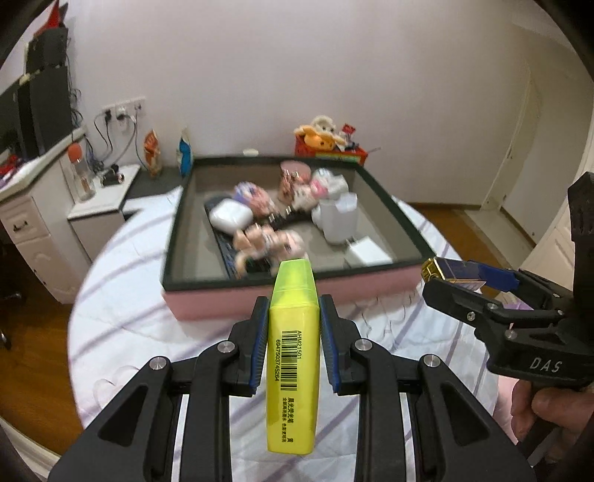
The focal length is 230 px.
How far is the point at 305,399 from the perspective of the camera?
83 millimetres

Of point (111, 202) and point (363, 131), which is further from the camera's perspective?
point (363, 131)

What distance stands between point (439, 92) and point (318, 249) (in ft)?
5.423

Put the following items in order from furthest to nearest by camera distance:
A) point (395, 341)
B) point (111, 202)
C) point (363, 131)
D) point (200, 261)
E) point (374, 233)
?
point (363, 131), point (111, 202), point (374, 233), point (200, 261), point (395, 341)

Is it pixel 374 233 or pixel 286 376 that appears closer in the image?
pixel 286 376

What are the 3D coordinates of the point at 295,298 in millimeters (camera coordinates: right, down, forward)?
(2, 26, 108)

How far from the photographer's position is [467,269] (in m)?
0.137

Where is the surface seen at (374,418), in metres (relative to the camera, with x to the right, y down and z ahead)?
(0.021, 0.045, 0.044)

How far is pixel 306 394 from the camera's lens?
0.276ft

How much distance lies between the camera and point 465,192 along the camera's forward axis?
1.962 m

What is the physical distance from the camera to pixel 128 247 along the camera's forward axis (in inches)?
9.43

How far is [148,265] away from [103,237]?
856mm

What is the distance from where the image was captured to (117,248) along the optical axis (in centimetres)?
23.6

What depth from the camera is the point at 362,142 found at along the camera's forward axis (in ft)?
4.181

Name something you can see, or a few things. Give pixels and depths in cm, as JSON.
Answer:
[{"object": "yellow highlighter", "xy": [292, 344], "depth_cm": 9.5}, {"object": "white earbud case", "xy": [230, 215], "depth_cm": 25.0}, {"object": "white charger block", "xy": [366, 252], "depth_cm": 25.9}]

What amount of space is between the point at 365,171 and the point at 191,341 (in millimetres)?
349

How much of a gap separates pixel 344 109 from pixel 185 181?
1.149 m

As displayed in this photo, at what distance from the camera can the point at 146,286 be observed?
20.8 cm
